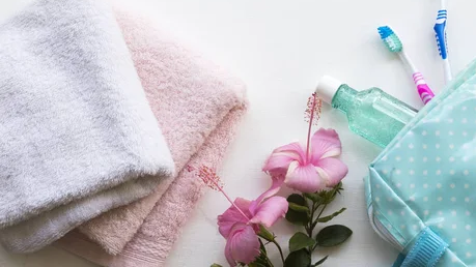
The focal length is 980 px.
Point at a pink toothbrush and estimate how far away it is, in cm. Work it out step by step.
Pixel: (407, 60)
Opposite edges: (382, 26), (430, 99)
Span in the image = √((430 − 382)² + (99 − 26)²) = 87 px
Actual span ≈ 8.9 cm
Depth = focal length × actual span ÷ span in the image = 980 × 8.9 ÷ 87 = 100.3 cm
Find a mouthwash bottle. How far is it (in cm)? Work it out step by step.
Pixel: (367, 110)
Opposite edges: (317, 85), (403, 126)
Span in the image = √((403 − 317)² + (126 − 85)²) = 95 px
Actual span ≈ 9.5 cm
Depth = focal length × actual span ÷ span in the image = 980 × 9.5 ÷ 95 = 98.0 cm
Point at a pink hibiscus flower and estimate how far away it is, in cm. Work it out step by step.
Pixel: (309, 158)
Opposite edges: (290, 187), (320, 101)
Span in the image = √((320 − 290)² + (187 − 101)²) = 91 px
Actual span ≈ 8.8 cm
Depth = focal length × actual span ÷ span in the image = 980 × 8.8 ÷ 91 = 94.8 cm
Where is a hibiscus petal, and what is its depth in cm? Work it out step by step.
Pixel: (283, 158)
Opposite edges: (263, 171), (302, 147)
Span in the image = √((302 − 263)² + (171 − 147)²) = 46 px
Actual span ≈ 4.4 cm
Depth = focal length × actual span ÷ span in the image = 980 × 4.4 ÷ 46 = 93.7 cm
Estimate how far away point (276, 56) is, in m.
1.005
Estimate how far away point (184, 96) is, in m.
0.947
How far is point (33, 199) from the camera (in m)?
0.887
